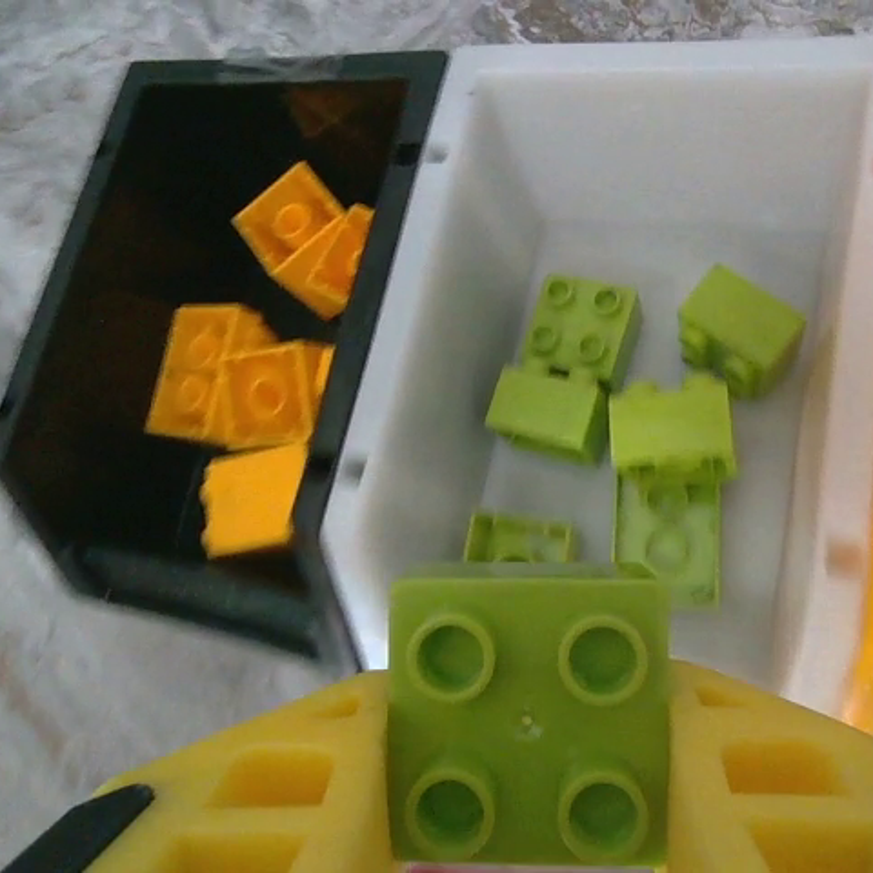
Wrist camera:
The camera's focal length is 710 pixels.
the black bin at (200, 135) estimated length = 0.179 meters
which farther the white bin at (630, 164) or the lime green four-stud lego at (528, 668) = the white bin
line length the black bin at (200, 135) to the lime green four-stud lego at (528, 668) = 0.241 meters
